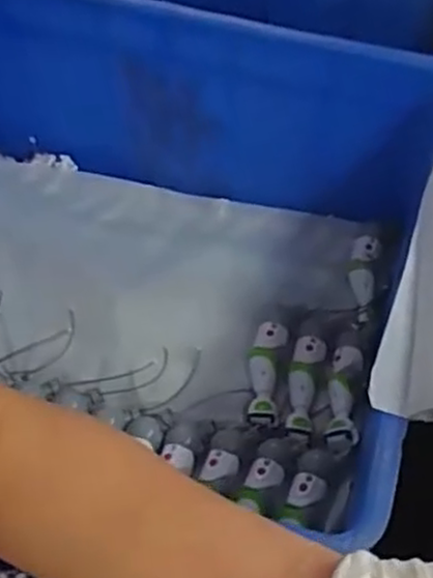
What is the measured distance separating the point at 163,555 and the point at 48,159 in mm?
708

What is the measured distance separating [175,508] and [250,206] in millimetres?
606

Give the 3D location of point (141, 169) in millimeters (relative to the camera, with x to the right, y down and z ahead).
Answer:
(-85, -136, 885)

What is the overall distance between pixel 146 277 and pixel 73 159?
19.2 cm

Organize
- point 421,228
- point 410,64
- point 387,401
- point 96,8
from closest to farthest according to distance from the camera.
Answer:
point 387,401 → point 421,228 → point 410,64 → point 96,8

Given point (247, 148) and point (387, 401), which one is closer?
point (387, 401)

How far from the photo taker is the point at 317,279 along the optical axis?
2.651 feet

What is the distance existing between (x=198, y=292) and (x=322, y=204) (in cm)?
17.7

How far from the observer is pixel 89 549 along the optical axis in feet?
1.06

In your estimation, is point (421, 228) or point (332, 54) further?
point (332, 54)

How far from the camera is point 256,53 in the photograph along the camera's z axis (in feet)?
2.36

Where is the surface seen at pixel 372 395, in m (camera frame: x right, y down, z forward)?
(0.104, 0.071, 0.479)

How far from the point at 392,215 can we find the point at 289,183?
0.12 m

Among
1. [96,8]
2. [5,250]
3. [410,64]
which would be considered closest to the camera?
[410,64]

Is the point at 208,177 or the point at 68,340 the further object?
the point at 208,177

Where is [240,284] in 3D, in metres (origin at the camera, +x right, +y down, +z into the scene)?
(0.027, -0.004, 0.809)

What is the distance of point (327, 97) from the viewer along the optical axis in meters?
0.72

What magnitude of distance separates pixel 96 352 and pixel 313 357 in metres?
0.22

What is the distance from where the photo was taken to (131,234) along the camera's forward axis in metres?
0.87

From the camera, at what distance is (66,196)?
2.932 feet

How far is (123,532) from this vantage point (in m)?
0.31

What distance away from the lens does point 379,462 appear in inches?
17.79

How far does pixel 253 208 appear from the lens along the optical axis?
2.878 feet
